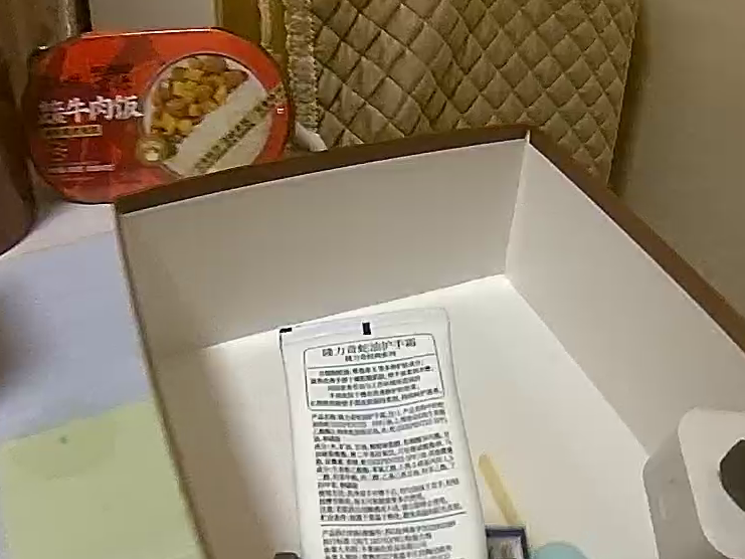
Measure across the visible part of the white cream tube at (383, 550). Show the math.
True span ≈ 3.7 cm
Opposite edges: (304, 558), (484, 540)
Apparent span = √((484 − 304)² + (558 − 540)²) = 181 px
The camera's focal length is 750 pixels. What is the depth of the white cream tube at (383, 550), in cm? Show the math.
Depth = focal length × true span ÷ apparent span = 750 × 3.7 ÷ 181 = 15.3 cm
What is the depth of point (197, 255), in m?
0.39
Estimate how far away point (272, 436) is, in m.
0.40
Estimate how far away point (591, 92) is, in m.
0.75
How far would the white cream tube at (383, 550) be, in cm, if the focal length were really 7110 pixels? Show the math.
Depth = focal length × true span ÷ apparent span = 7110 × 3.7 ÷ 181 = 145.3 cm
